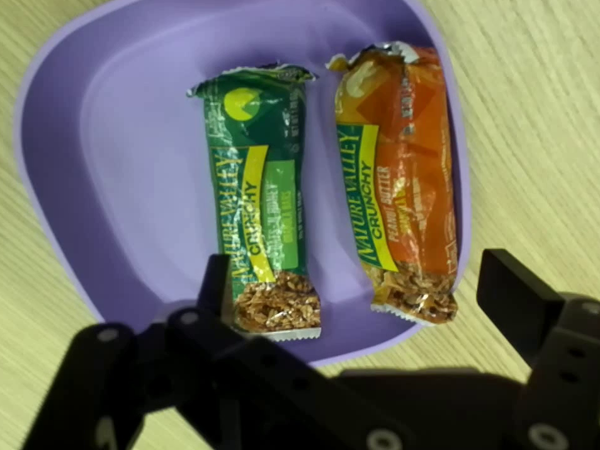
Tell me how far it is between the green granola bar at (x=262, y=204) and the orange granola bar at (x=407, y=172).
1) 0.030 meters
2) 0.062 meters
2) 0.062 meters
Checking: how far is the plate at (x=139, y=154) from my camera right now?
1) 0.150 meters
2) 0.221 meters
2) 0.221 meters
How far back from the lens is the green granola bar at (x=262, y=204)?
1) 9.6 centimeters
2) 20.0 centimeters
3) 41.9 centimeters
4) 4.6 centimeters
2) 20.0 centimeters
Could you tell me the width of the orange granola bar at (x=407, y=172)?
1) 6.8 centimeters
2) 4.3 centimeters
2) 4.3 centimeters
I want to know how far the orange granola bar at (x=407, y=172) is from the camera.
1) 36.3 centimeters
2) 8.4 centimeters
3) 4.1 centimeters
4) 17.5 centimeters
4) 17.5 centimeters
